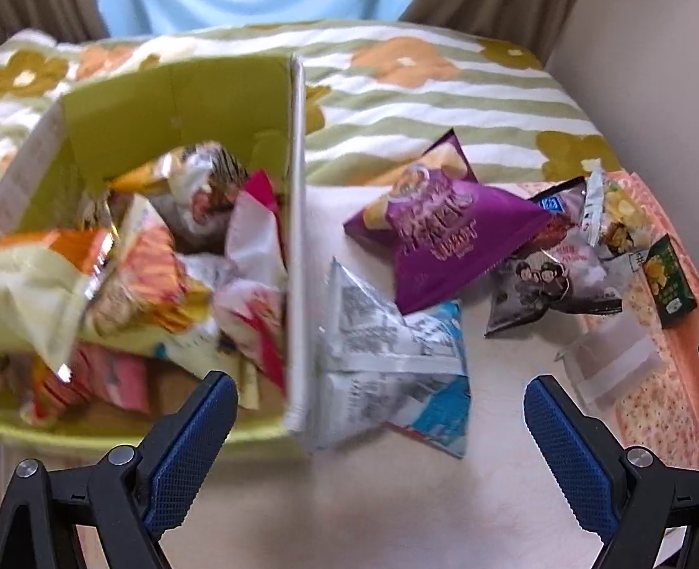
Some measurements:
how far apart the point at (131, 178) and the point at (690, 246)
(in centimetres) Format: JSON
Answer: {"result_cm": 93}
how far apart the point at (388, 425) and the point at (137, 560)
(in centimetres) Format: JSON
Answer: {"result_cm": 20}
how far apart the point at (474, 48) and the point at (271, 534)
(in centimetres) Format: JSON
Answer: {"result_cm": 111}
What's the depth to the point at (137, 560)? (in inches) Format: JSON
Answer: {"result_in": 2}
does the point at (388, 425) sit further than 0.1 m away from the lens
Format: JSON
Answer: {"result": true}
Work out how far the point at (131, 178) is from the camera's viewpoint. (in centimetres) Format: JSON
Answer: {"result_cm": 23}
